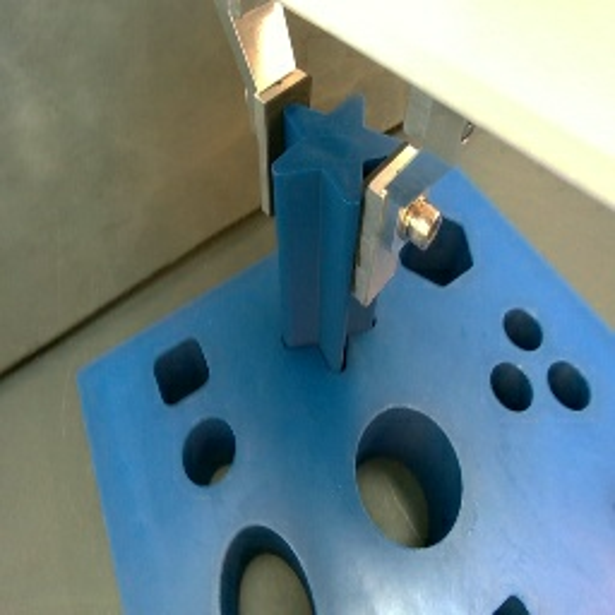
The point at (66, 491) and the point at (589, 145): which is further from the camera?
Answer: point at (66, 491)
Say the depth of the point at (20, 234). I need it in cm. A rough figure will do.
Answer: 22
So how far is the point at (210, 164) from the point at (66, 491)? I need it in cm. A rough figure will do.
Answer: 18
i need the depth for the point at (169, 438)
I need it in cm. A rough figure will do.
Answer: 16
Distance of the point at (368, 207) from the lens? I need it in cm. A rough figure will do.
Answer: 11
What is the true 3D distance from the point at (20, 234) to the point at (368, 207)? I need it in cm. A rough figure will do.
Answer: 22
